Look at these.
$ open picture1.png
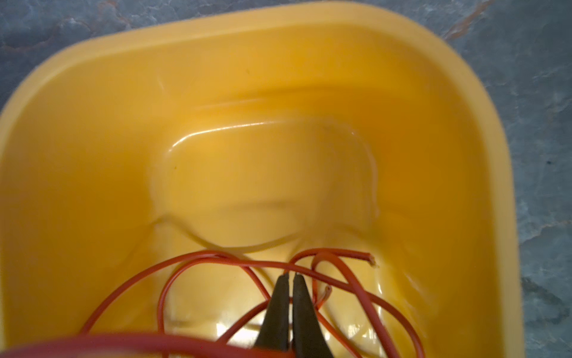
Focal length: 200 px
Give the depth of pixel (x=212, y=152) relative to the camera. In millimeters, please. 121 mm
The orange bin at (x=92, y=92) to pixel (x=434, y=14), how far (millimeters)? 170 mm
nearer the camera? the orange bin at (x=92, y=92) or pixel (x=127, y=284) the orange bin at (x=92, y=92)
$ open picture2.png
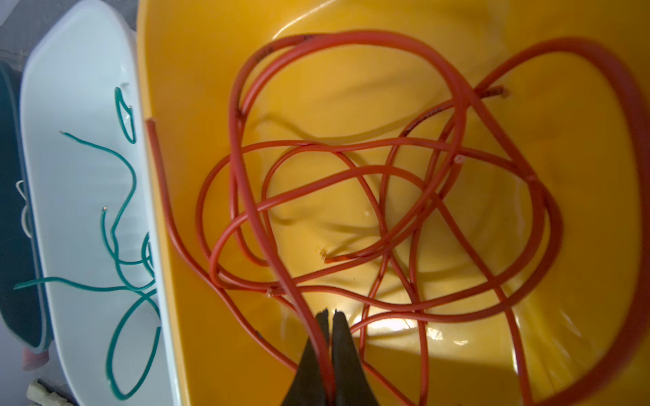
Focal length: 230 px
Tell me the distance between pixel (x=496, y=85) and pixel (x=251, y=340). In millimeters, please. 177 mm
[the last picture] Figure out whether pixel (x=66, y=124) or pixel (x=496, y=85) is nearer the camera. pixel (x=496, y=85)
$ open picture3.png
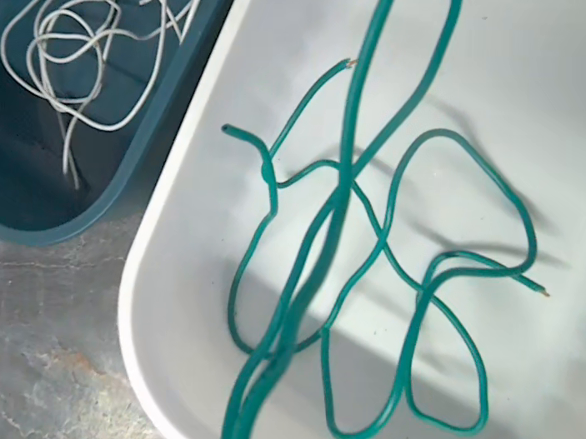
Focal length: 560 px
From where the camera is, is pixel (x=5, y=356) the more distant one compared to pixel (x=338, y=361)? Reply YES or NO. YES
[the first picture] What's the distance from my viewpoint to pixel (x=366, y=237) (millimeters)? 115 mm
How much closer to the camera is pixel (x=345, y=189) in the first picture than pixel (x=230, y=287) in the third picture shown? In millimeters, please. 134 mm
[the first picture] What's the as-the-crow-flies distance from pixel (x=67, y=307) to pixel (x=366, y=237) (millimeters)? 139 mm
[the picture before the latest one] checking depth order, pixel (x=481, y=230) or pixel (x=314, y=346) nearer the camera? pixel (x=314, y=346)
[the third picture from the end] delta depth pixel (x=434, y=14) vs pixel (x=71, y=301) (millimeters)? 32 mm
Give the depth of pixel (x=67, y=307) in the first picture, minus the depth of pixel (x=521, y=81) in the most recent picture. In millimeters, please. -148 mm
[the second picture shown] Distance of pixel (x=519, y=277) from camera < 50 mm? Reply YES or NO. NO
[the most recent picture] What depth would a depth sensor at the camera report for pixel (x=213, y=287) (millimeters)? 243 mm
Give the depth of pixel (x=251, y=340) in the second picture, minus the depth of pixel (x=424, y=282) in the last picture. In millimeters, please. -99 mm
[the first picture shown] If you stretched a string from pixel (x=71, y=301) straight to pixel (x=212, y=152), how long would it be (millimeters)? 84 mm
